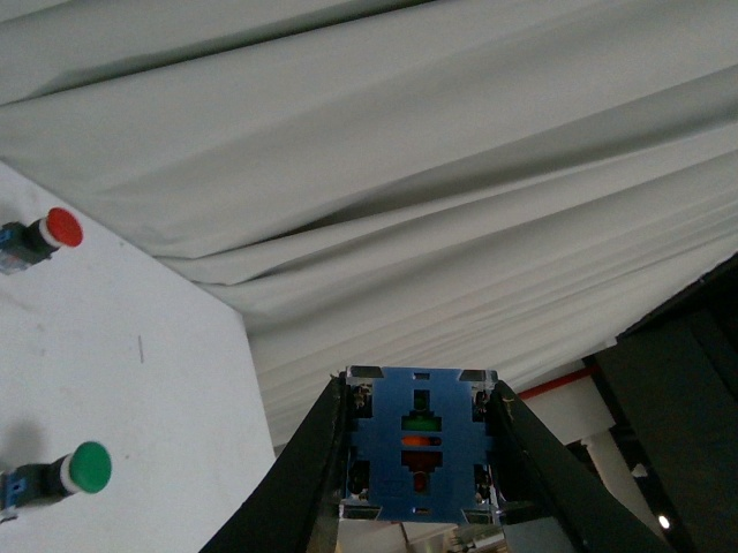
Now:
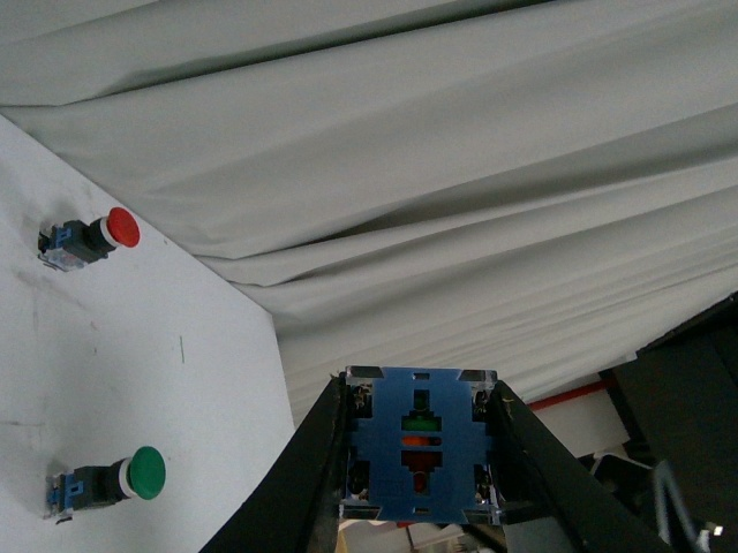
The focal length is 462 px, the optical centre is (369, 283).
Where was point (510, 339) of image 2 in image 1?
[484, 329]
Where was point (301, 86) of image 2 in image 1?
[237, 82]
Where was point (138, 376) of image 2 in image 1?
[92, 376]
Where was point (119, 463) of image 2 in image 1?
[62, 459]
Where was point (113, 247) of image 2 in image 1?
[55, 247]
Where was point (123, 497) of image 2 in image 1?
[67, 492]
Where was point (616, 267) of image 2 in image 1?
[580, 253]
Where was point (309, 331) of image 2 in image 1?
[280, 328]
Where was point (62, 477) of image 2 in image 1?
[4, 476]
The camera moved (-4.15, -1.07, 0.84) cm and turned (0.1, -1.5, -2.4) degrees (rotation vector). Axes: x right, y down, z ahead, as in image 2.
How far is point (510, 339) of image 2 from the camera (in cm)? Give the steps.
Match in image 1: (484, 329)
Lens distortion: small
With the camera's turn undone = (484, 329) rotated by (-0.1, 1.5, 2.4) degrees = (495, 335)
Shift in x = 495 - 510 = -15 px
Pixels from centre = 495 - 369 = 126 px
Depth = (focal length * move right - pixels from centre * move ahead) / shift = (462 * (-4.15) - 126 * 0.84) / (-15) = (-1917.3 - 105.84) / (-15) = -2023.14 / (-15) = 134.9 cm
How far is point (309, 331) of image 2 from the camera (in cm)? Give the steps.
Match in image 1: (280, 328)
Lens distortion: small
With the camera's turn undone = (280, 328) rotated by (-0.1, 1.5, 2.4) degrees = (291, 325)
Shift in x = 291 - 309 = -18 px
Pixels from centre = 291 - 369 = -78 px
Depth = (focal length * move right - pixels from centre * move ahead) / shift = (462 * (-4.15) - (-78) * 0.84) / (-18) = (-1917.3 - (-65.52)) / (-18) = -1851.78 / (-18) = 102.9 cm
